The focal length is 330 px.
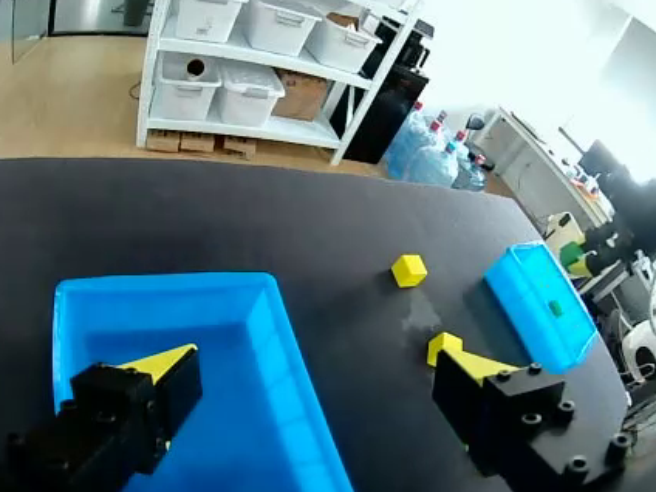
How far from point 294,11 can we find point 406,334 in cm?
145.3

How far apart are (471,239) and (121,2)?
10.672ft

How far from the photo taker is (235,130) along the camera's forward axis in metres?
1.483

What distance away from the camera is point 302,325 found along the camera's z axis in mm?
318

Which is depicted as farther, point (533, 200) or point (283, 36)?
point (533, 200)

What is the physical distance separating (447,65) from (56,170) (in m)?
2.803

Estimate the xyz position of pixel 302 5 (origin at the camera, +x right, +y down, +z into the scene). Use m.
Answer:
(-0.118, -1.200, 1.303)

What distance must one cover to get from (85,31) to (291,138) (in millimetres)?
2440

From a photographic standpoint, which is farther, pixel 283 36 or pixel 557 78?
pixel 557 78

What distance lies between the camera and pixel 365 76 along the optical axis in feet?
5.115

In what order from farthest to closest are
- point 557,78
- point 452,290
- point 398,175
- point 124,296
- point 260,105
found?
point 557,78 → point 398,175 → point 260,105 → point 452,290 → point 124,296

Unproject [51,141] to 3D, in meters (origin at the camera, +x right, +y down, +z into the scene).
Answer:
(-1.371, -0.505, 1.122)

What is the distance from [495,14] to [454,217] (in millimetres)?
2627

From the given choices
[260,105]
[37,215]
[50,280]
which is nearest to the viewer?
[50,280]

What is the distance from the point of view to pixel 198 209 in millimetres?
354

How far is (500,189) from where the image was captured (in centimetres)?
295.0

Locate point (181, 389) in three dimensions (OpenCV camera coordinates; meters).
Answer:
(-0.046, 0.046, 0.090)

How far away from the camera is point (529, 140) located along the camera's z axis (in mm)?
2209

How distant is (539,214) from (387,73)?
2320mm

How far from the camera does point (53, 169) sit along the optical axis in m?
0.285

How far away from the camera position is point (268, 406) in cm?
25.0

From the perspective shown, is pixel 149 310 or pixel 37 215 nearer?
pixel 149 310

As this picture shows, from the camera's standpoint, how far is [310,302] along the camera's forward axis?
340mm
